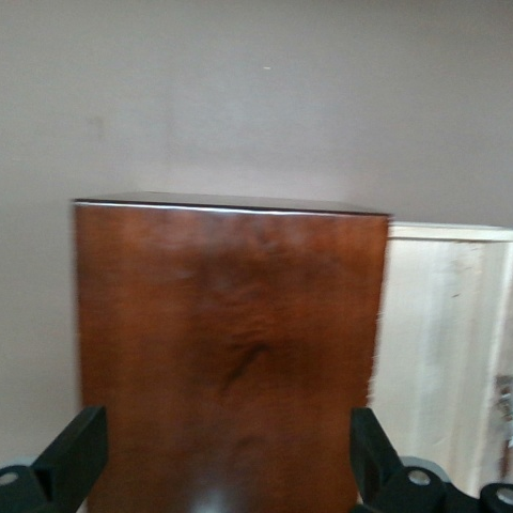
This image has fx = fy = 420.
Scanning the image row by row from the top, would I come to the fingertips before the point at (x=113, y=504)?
yes
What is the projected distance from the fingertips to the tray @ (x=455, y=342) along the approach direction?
28.8 centimetres
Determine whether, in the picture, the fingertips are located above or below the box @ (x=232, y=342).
below
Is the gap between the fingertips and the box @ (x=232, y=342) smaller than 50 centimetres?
yes
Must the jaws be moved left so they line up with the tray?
no
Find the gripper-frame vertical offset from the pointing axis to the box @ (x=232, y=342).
2.3 centimetres down
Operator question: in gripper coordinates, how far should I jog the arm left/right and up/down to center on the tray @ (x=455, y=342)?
23.1 centimetres right, 5.3 centimetres down
